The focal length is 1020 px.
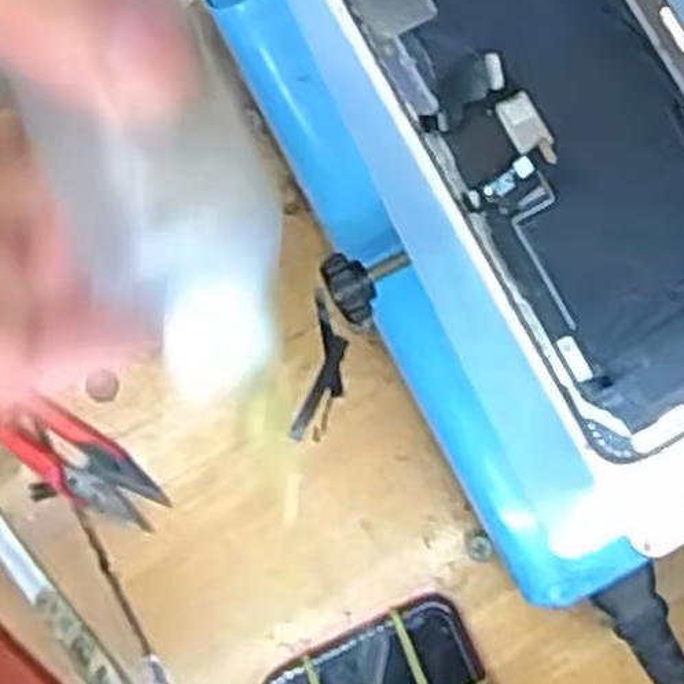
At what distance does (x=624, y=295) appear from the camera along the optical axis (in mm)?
244

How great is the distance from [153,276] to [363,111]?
105 mm

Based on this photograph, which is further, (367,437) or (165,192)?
(367,437)

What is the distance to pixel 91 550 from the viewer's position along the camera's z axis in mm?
384

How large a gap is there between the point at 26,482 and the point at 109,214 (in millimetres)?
224

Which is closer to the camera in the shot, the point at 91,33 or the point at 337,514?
the point at 91,33

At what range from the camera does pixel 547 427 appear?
9.63 inches

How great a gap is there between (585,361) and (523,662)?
0.164 metres

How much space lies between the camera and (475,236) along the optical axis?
25.0 centimetres

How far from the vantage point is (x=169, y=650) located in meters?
0.376

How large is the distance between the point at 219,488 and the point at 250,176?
0.723 ft

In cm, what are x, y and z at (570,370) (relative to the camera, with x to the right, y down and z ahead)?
(5.5, 0.7, 24.0)

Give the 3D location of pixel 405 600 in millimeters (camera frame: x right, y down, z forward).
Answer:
(23, 90, 368)

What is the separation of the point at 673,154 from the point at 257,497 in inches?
8.07

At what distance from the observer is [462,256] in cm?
25.4

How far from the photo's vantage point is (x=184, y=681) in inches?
14.71

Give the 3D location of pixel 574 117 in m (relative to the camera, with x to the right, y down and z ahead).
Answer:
(0.059, -0.057, 0.251)

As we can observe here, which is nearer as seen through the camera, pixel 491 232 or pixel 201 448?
pixel 491 232

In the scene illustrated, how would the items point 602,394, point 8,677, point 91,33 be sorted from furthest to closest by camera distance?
1. point 8,677
2. point 602,394
3. point 91,33

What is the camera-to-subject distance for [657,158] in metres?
0.249

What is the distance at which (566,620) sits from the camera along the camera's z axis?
366 mm

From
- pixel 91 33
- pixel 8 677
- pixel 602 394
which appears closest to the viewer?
pixel 91 33

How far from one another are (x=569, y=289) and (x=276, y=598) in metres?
0.184
